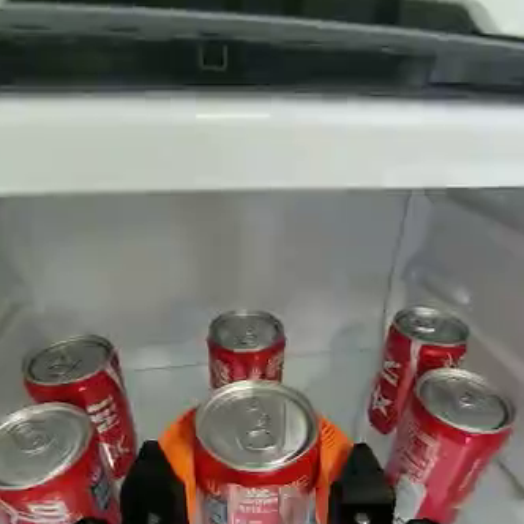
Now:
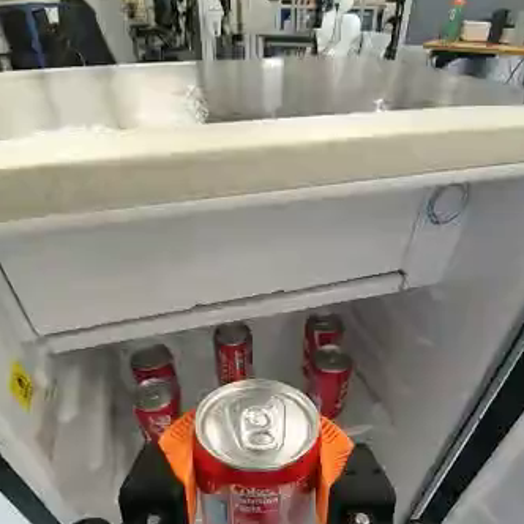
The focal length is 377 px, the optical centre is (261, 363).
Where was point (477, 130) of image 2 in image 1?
out of view
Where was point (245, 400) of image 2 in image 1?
moved
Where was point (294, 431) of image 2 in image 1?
moved
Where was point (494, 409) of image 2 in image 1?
out of view
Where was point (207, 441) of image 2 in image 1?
moved
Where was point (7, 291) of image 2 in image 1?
out of view
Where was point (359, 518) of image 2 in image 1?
on the gripper
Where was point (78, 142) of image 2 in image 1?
out of view
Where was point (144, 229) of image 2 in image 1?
out of view
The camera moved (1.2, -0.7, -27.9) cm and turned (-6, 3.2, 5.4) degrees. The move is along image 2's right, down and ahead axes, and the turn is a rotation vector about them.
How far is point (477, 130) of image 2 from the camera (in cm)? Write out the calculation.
Same point in image 1: out of view, so can't triangulate
Estimated depth ≈ 20.3 cm
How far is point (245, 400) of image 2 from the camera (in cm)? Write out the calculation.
Same point in image 1: it moved, so can't triangulate
Estimated depth ≈ 17.0 cm
